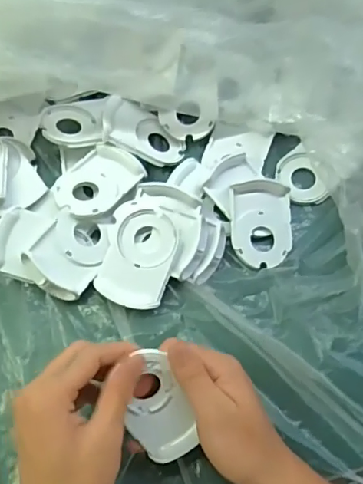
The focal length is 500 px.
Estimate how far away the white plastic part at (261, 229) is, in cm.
44.3
